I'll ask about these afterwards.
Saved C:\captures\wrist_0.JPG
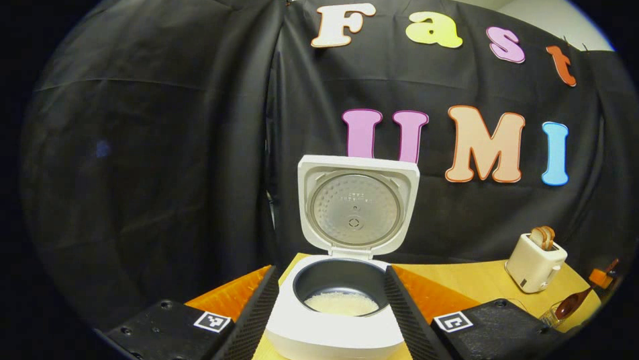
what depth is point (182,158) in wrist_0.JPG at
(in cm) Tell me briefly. 49.6 cm, roughly.
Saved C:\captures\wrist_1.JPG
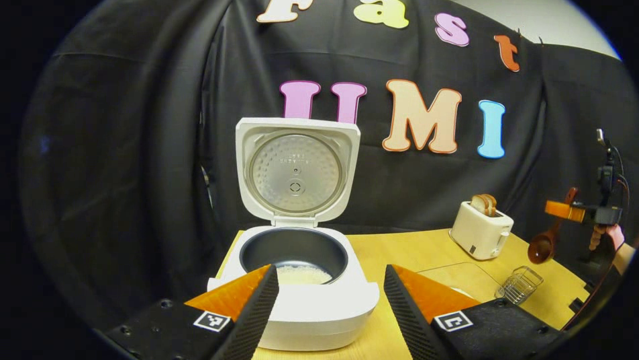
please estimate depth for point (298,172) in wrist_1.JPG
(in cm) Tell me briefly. Its depth is about 39.8 cm.
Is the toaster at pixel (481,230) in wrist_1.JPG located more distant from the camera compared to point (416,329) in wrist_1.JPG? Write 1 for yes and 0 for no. 1
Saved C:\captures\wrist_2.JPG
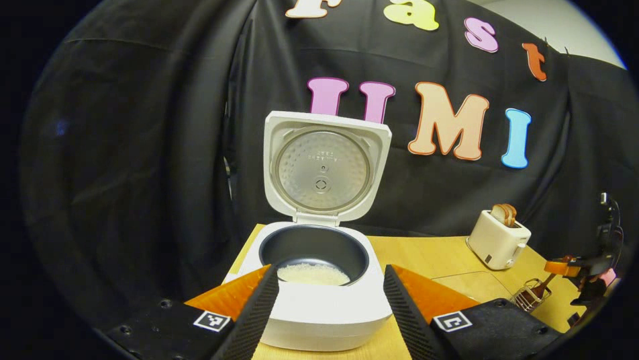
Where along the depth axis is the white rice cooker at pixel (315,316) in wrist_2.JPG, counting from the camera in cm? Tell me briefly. Looks like 20.2 cm.
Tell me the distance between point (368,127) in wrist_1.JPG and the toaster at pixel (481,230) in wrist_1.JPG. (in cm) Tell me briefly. About 53.7 cm, straight-line.
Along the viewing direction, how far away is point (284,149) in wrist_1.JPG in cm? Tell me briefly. Looks like 37.3 cm.
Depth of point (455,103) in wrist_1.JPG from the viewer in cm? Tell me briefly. It's roughly 64.6 cm from the lens.
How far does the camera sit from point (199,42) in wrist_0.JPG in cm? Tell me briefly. Depth: 41.4 cm.
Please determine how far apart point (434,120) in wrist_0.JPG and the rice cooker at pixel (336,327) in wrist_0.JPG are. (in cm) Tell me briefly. It's about 69.3 cm.
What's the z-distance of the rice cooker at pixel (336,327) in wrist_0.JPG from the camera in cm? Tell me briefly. The depth is 23.2 cm.
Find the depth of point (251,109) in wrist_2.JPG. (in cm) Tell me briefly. Close to 65.5 cm.
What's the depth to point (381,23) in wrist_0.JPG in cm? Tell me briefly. 62.2 cm.
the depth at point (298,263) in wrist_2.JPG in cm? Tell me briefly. Point (298,263) in wrist_2.JPG sits about 45.4 cm away.
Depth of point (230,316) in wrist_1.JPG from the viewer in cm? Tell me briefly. Somewhere near 7.4 cm.
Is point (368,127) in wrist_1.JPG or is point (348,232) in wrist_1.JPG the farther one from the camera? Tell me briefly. My answer is point (348,232) in wrist_1.JPG.
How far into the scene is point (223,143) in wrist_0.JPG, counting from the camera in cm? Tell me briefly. 63.0 cm from the camera.
